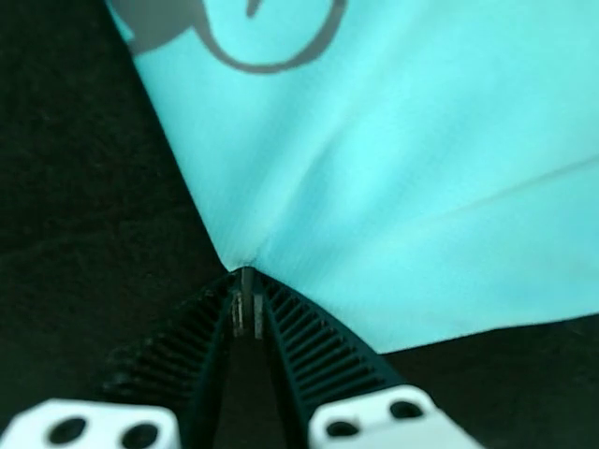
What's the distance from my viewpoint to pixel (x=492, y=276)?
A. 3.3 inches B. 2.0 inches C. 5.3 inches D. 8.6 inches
C
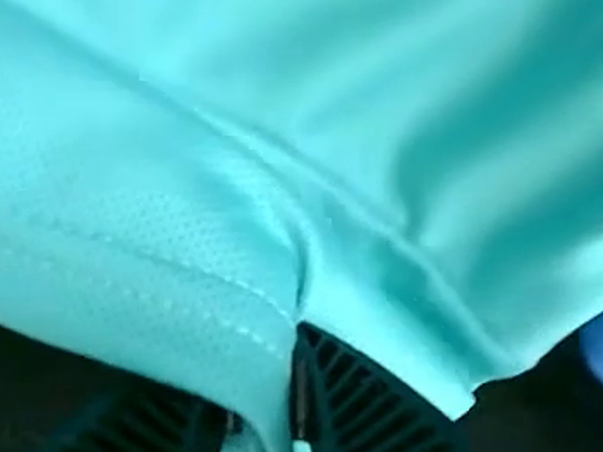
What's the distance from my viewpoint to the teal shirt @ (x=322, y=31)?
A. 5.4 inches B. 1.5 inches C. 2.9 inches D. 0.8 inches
A
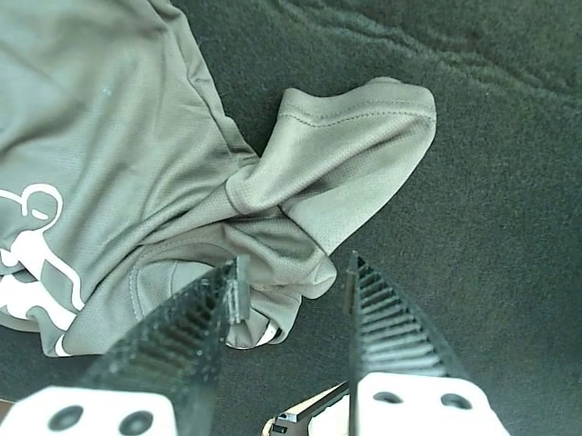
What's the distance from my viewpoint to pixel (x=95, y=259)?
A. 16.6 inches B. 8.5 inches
B
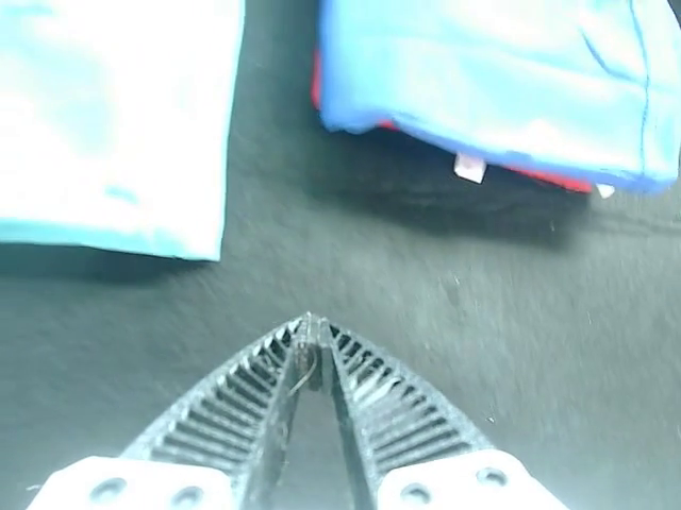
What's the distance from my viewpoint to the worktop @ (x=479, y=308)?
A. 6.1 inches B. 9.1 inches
B
